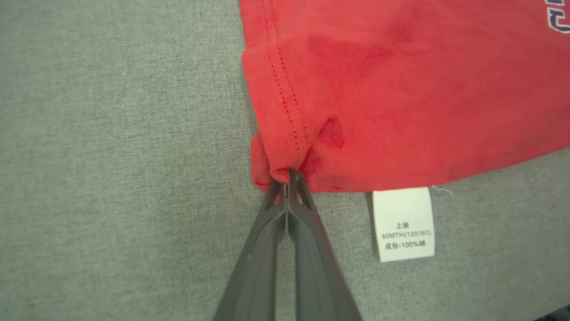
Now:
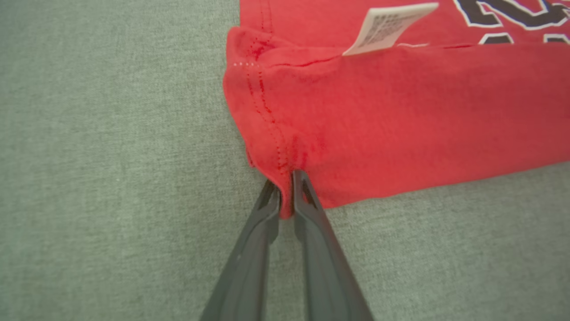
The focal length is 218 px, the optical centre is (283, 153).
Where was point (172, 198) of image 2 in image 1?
[174, 89]
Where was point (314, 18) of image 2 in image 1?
out of view
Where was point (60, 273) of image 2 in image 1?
[65, 153]
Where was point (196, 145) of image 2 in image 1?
[196, 47]
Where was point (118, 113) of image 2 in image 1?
[123, 23]
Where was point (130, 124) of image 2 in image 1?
[135, 31]
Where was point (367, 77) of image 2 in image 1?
out of view
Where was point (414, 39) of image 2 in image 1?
out of view
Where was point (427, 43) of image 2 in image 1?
out of view
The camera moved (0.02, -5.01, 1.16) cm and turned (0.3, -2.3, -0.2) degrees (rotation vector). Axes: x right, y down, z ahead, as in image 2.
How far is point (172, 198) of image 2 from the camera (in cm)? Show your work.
Match in image 1: (174, 89)
Lens distortion: small
With the camera's turn undone = (174, 89) rotated by (-0.3, 2.3, 0.2) degrees = (185, 91)
Parallax in y = 91 - 198 = -107 px
Pixels from centre = 91 - 153 = -62 px
Depth = (focal length · move down - pixels from centre · move ahead) / parallax = (218 · (-5.01) - (-62) · 1.16) / (-107) = (-1092.18 - (-71.92)) / (-107) = -1020.26 / (-107) = 9.5 cm
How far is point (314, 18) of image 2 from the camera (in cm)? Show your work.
Match in image 1: out of view, so can't triangulate
Depth by eye ≈ 12.7 cm
